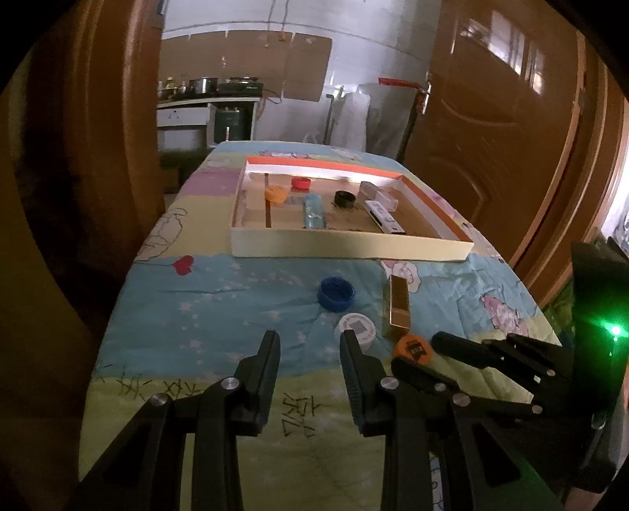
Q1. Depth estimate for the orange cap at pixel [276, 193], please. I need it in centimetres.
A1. 29.5 cm.

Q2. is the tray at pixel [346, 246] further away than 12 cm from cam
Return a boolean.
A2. True

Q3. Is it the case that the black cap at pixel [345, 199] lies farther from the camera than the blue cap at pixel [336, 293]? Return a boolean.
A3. True

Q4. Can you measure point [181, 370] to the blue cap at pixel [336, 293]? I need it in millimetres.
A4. 134 mm.

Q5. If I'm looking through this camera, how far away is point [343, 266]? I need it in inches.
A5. 9.2 in.

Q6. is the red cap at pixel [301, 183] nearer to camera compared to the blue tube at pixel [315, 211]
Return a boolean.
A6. False

